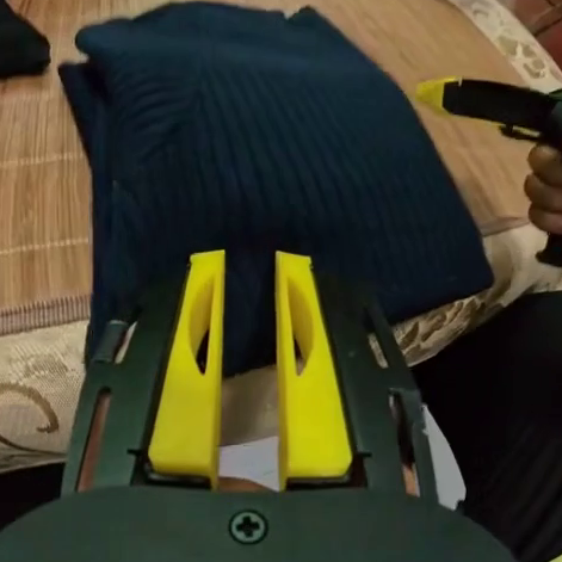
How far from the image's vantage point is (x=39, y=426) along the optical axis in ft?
0.590

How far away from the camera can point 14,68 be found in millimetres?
214

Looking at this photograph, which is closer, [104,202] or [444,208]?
[104,202]

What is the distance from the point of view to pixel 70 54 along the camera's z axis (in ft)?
0.841

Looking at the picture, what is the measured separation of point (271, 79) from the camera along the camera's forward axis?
0.771ft

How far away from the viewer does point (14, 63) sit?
0.211 m

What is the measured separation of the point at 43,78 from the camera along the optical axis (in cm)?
23.5

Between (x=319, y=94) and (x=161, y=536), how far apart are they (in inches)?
11.21

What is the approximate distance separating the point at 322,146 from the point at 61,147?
20.6cm

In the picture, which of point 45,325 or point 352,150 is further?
point 352,150

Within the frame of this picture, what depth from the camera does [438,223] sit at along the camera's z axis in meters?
0.250

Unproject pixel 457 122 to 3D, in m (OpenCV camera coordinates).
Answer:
(0.292, -0.251, 0.472)

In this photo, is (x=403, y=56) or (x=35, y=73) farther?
(x=403, y=56)

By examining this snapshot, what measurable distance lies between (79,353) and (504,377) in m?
0.488

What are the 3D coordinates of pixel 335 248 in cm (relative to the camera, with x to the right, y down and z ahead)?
(3.5, -2.0, 21.2)

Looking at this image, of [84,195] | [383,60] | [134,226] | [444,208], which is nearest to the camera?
[134,226]

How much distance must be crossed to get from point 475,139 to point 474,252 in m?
0.330

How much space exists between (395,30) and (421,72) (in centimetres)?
14.0

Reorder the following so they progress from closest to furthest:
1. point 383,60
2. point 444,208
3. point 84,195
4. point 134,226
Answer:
point 134,226 → point 84,195 → point 444,208 → point 383,60

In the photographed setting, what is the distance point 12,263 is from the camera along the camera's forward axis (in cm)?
18.0

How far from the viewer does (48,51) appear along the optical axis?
0.229m

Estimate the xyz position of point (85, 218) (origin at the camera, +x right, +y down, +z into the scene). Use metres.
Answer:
(-0.139, -0.044, 0.212)

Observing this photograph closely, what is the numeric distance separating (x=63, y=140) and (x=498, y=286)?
50.7 cm
